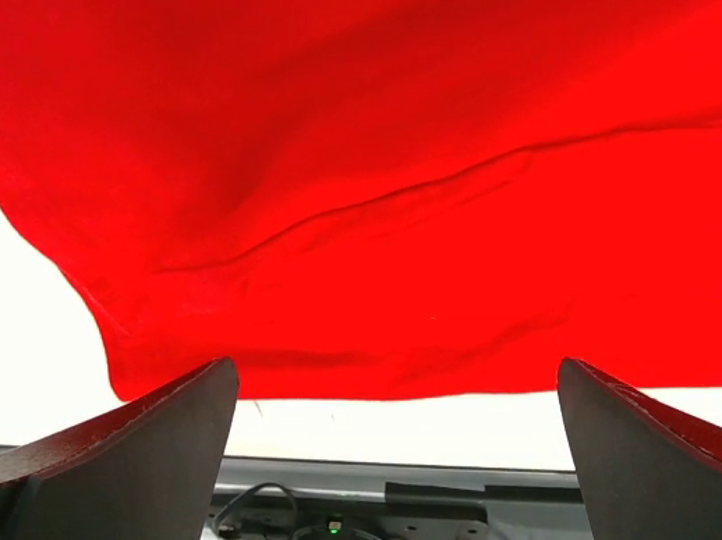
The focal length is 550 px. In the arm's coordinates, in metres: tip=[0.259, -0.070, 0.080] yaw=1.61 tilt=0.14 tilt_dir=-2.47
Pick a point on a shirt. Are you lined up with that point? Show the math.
Shirt: at (411, 173)
Going straight down, the gripper lands at: (410, 229)
Error right in the picture ≈ 0.000 m
Error up in the picture ≈ 0.028 m
Picture right, in the arm's axes = (cos(yaw), sin(yaw)) = (cos(1.61), sin(1.61)) = (-0.039, 0.999)
Picture up, in the arm's axes = (-sin(yaw), cos(yaw)) = (-0.999, -0.039)
Move = error right × picture right + error up × picture up = 0.000 × (-0.039, 0.999) + 0.028 × (-0.999, -0.039) = (-0.028, -0.001) m
New position = tip + move = (0.259, -0.070) + (-0.028, -0.001) = (0.231, -0.071) m
Length of the move = √((-0.028)² + (-0.001)²) = 0.028 m
Lined up (within 0.02 m)? 0.028 ≥ 0.02, so no
